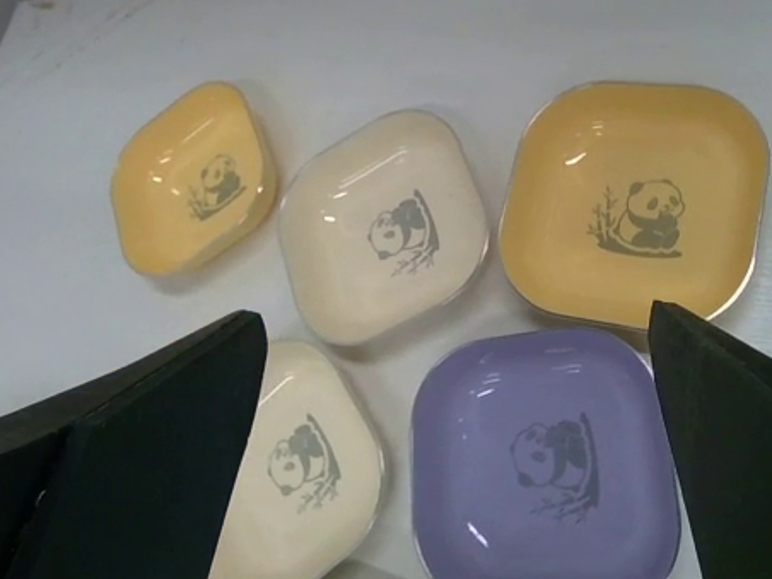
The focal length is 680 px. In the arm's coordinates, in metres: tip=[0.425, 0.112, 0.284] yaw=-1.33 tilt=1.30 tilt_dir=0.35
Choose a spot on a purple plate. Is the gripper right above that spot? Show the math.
Purple plate: at (547, 520)
Where the gripper would land: (645, 438)
Error right in the image ≈ -0.058 m
Error up in the image ≈ -0.039 m
Image right, in the arm's axes = (cos(yaw), sin(yaw)) = (cos(-1.33), sin(-1.33)) = (0.238, -0.971)
Image up, in the arm's axes = (-sin(yaw), cos(yaw)) = (0.971, 0.238)
Move = error right * image right + error up * image up = -0.058 * (0.238, -0.971) + (-0.039) * (0.971, 0.238) = (-0.052, 0.047) m
New position = tip + move = (0.425, 0.112) + (-0.052, 0.047) = (0.373, 0.159) m
Length of the move = sqrt((-0.052)^2 + 0.047^2) = 0.070 m
Lined up (within 0.02 m)? 0.070 >= 0.02, so no
